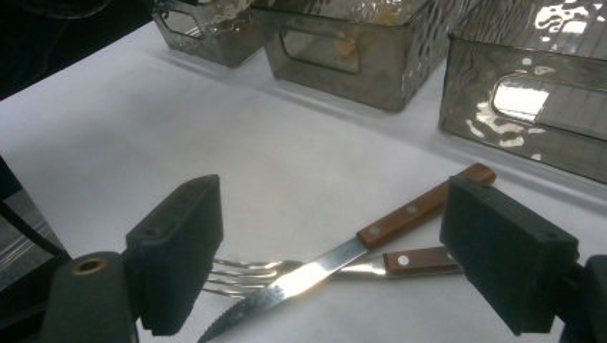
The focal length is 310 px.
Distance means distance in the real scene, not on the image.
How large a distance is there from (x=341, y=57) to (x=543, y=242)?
24.3 centimetres

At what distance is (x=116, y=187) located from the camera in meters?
0.27

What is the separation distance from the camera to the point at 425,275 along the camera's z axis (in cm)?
17.5

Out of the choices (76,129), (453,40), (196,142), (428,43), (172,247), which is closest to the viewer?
(172,247)

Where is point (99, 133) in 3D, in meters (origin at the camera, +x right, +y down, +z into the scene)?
(-0.219, -0.042, 0.334)

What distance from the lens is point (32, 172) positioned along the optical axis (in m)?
0.31

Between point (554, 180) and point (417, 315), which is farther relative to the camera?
point (554, 180)

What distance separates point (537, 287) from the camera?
0.217 feet

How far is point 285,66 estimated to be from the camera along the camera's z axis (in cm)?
31.0

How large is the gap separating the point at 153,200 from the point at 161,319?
0.20 metres

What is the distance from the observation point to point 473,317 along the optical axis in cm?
15.7

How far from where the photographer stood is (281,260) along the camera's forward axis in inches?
7.78

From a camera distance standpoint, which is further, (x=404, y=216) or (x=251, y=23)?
(x=251, y=23)

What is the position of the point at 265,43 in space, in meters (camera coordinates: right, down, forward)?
(-0.036, -0.128, 0.305)

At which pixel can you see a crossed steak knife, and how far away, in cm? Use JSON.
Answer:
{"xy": [344, 260], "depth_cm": 18.2}

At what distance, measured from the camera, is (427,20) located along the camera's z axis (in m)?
0.23

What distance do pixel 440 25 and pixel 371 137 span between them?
110 mm

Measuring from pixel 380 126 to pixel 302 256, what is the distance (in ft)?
0.42
